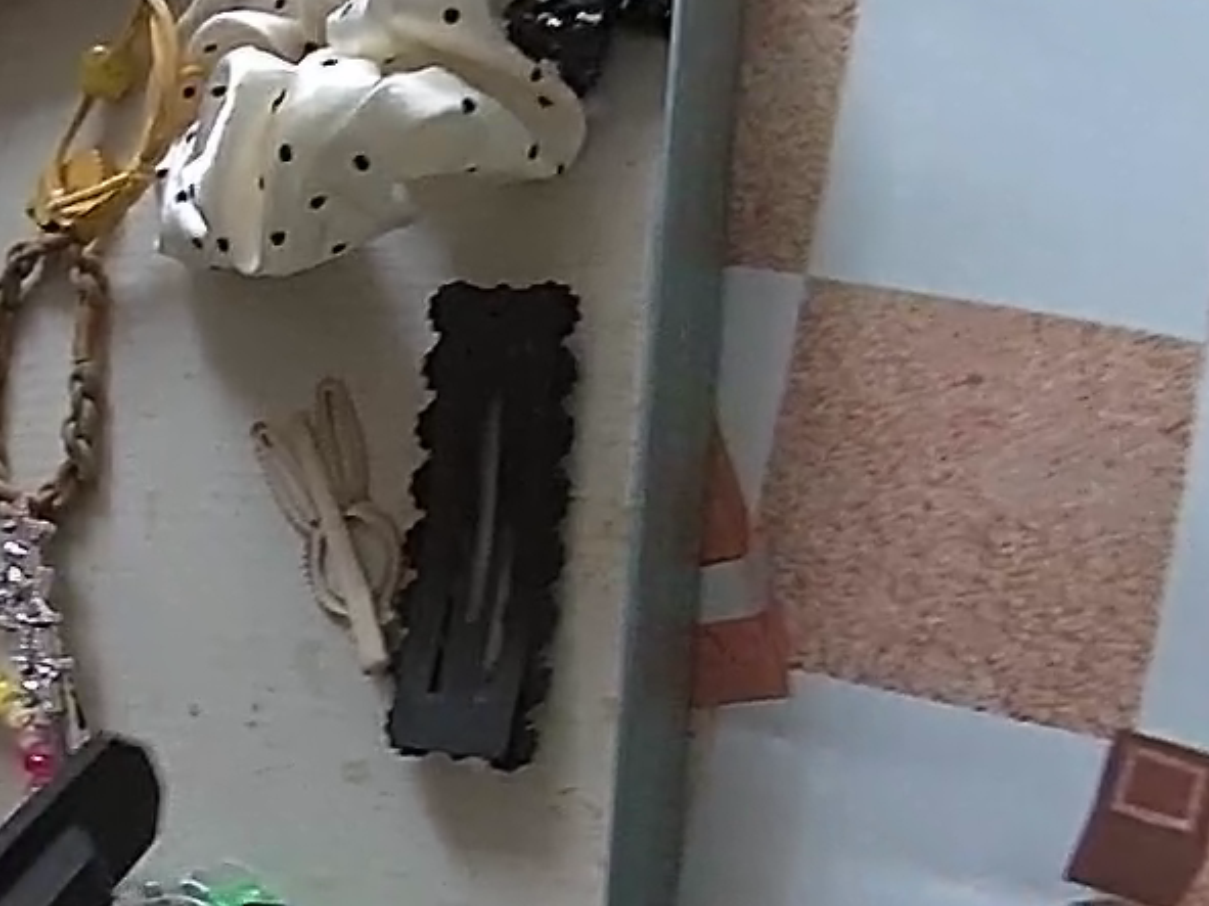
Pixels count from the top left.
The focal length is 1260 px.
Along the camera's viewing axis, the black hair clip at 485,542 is 8 inches out.
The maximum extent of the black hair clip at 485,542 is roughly 3 inches.
